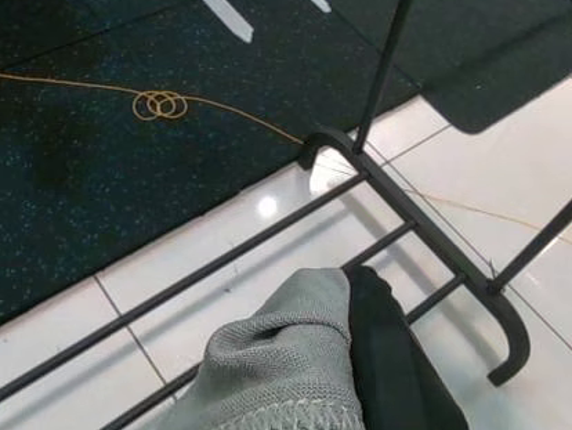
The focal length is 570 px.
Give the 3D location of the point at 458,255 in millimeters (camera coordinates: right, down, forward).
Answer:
(245, 56, 784)

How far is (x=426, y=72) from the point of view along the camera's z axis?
1152 mm

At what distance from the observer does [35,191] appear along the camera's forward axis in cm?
87.1

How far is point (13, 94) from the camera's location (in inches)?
37.88

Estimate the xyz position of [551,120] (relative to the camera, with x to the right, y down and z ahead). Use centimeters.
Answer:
(55.4, -19.6, 114.4)

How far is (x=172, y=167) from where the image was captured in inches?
36.61

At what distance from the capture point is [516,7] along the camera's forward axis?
1311 millimetres

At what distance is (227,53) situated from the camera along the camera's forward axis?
108.2cm

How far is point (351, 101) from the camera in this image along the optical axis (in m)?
1.067

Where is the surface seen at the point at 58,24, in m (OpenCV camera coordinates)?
(-0.430, -0.362, 1.061)

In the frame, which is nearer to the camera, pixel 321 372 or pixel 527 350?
pixel 321 372

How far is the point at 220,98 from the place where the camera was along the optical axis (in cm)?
102.1

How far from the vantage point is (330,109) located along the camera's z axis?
1.048 metres

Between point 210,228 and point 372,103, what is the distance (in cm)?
32.0

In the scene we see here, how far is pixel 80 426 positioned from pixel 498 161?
0.847m

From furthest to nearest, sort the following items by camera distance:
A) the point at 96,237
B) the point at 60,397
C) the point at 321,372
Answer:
the point at 96,237 → the point at 60,397 → the point at 321,372

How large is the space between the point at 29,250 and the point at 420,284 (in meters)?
0.601

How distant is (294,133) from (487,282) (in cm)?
42.9

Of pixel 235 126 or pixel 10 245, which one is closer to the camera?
pixel 10 245

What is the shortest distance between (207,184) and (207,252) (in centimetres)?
12.2

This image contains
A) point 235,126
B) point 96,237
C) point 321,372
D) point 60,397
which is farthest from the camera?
point 235,126

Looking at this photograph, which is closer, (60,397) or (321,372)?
(321,372)

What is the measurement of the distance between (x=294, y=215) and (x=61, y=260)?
34.9cm
